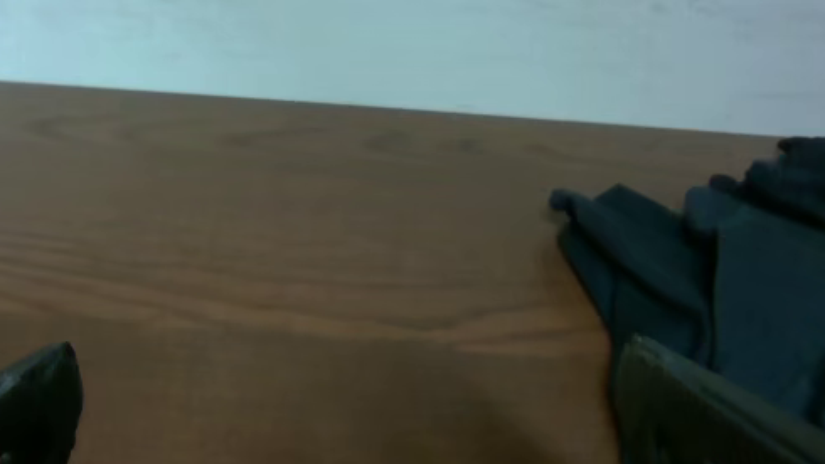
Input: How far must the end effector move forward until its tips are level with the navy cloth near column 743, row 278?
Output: Only counting the approach direction, the navy cloth near column 743, row 278 is forward of the fingertip plane by 19.3 centimeters.
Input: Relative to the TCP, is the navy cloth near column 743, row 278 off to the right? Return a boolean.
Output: true
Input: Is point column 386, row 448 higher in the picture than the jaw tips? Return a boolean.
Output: False.
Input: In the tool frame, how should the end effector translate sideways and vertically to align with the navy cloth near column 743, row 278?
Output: Aligning the claw with the navy cloth near column 743, row 278 in the gripper's own frame takes 23.0 centimeters to the right and 10.8 centimeters down.
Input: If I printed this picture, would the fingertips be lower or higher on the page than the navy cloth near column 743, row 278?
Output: In the picture, the fingertips appear lower than the navy cloth near column 743, row 278.
